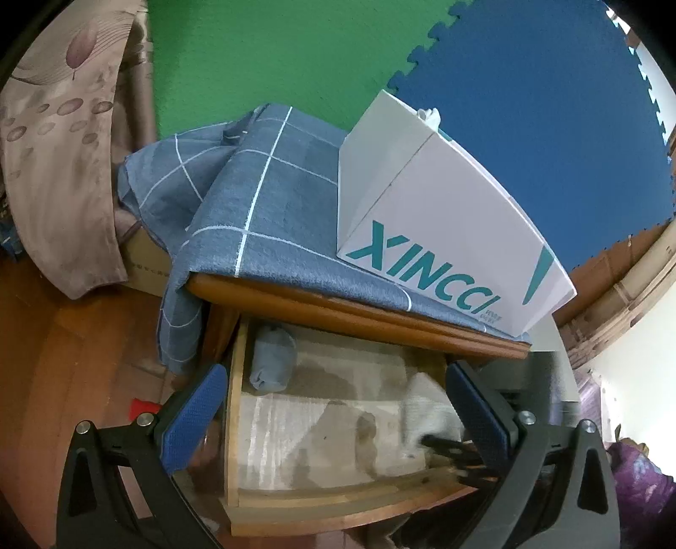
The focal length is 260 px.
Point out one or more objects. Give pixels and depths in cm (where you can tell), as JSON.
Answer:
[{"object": "white XINCCI box", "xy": [444, 237], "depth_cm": 17.4}, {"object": "drawer", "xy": [237, 422], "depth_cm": 22.4}, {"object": "rolled blue-grey garment", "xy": [273, 359], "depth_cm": 30.6}, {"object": "brown curtain", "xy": [55, 148]}, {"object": "blue checked cloth", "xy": [262, 203], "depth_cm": 18.6}]

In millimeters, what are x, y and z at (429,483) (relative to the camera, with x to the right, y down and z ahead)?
(127, 271, 266)

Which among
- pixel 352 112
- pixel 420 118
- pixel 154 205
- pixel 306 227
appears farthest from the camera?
pixel 352 112

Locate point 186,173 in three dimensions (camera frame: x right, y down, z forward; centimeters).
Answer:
(-24.2, -18.3, 34.2)

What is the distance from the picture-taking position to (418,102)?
41.6 cm

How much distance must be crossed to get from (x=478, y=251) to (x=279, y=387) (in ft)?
0.86

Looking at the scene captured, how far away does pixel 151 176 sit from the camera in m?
0.33

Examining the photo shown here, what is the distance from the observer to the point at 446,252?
18.6 cm

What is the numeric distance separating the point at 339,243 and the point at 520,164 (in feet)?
2.00

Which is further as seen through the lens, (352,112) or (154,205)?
(352,112)

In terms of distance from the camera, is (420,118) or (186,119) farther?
(186,119)

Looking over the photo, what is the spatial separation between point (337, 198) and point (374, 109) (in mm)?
124

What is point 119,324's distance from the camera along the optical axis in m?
0.45

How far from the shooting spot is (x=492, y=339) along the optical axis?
265 mm

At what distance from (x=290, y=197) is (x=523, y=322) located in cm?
30.4

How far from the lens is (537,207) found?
0.56m

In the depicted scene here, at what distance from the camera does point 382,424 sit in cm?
38.0

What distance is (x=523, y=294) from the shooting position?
8.61 inches
